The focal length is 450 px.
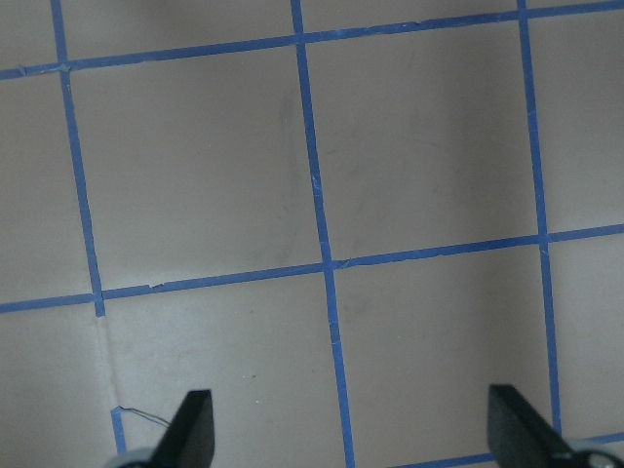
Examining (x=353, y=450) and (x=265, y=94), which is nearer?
(x=265, y=94)

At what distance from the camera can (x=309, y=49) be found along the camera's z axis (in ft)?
1.54

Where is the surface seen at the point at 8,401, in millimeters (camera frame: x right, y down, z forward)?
(-330, 180, 485)

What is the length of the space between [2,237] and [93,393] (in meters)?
0.19

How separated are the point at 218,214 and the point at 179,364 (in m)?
0.17

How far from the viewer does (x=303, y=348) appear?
1.623 feet

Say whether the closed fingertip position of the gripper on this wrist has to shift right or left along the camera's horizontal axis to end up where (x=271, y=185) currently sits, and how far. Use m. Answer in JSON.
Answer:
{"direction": "left", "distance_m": 0.057}

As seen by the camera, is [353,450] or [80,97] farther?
[353,450]

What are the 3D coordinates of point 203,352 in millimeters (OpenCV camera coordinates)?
(-120, 128, 490)

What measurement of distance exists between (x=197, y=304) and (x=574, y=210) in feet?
1.39

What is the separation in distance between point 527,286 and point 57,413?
1.746ft

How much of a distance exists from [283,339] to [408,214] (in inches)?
7.55

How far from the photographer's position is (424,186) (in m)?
0.49

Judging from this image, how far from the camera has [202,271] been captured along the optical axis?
483mm

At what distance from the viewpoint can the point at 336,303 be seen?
1.615 feet

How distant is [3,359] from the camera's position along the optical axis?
18.96 inches

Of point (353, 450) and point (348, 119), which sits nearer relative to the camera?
point (348, 119)

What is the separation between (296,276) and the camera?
19.21 inches

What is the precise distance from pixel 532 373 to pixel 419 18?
16.02 inches

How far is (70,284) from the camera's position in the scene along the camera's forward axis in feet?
1.57

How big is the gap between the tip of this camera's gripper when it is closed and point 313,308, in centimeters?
33.3

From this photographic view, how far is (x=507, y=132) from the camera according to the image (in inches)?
19.07

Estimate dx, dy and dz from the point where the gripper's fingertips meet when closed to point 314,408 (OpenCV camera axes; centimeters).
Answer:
(-1.1, 13.5, 34.1)

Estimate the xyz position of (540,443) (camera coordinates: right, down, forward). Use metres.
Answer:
(0.056, 0.051, 0.111)

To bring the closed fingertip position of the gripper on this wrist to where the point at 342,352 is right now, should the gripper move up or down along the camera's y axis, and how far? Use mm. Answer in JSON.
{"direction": "down", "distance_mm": 72}
